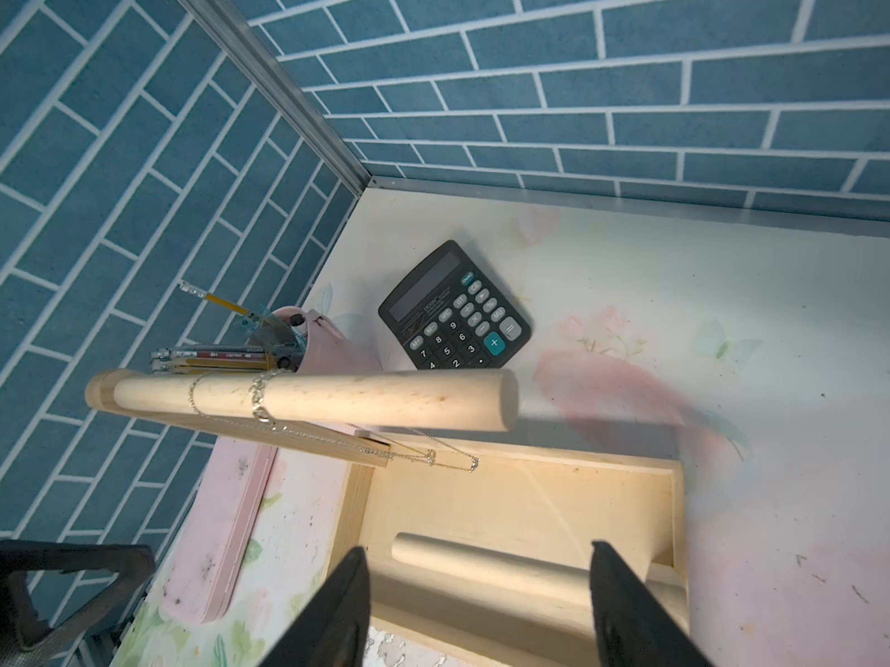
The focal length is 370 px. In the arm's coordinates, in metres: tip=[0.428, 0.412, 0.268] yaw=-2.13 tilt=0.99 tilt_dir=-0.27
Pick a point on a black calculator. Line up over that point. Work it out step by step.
Black calculator: at (454, 323)
Going straight down, the gripper lands at: (597, 554)
Gap right in the image ≈ -0.115 m
Gap up in the image ≈ 0.206 m
Image right, in the arm's axes = (cos(yaw), sin(yaw)) = (cos(-2.13), sin(-2.13)) = (-0.531, -0.848)
Image up, in the arm's axes = (-sin(yaw), cos(yaw)) = (0.848, -0.531)
Move = gap right × image right + gap up × image up = -0.115 × (-0.531, -0.848) + 0.206 × (0.848, -0.531) = (0.236, -0.012) m
New position = tip + move = (0.428, 0.412) + (0.236, -0.012) = (0.664, 0.400) m
Length of the move = √(0.236² + (-0.012)²) = 0.236 m
Lined up before moving (within 0.02 m)? 0.236 ≥ 0.02, so no
